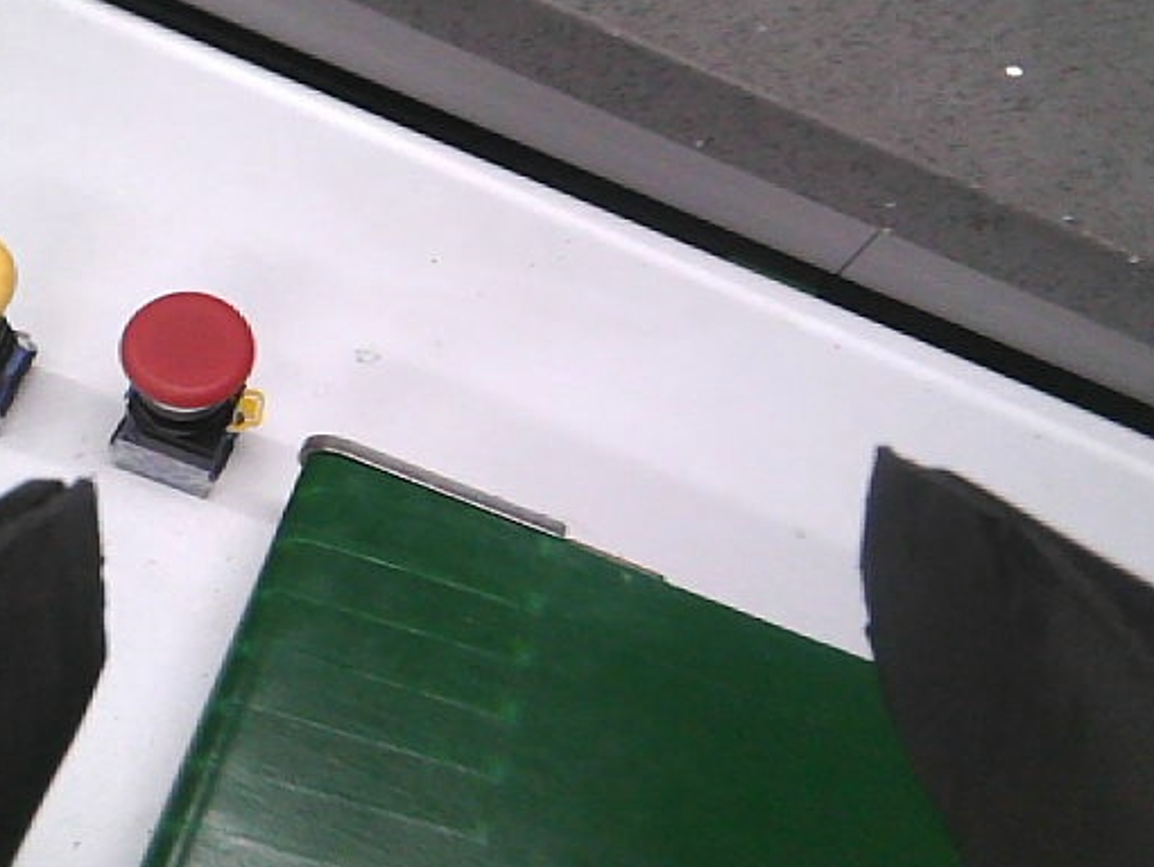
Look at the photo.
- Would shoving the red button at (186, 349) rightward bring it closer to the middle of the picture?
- Yes.
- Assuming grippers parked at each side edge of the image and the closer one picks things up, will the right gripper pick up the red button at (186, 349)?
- No.
